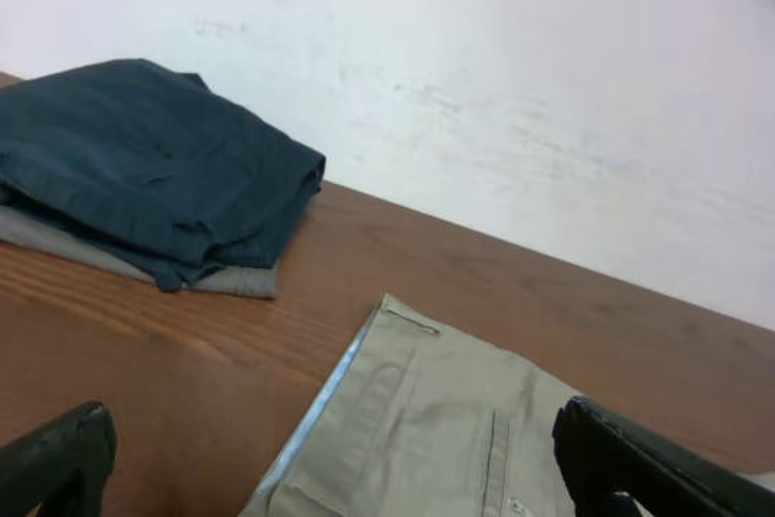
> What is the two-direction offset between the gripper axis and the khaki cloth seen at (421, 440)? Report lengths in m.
To center the khaki cloth seen at (421, 440) on the tool axis, the gripper moves 0.055 m to the right and 0.164 m down.
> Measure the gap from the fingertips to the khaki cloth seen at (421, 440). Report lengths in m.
The separation between the fingertips and the khaki cloth seen at (421, 440) measures 0.228 m.
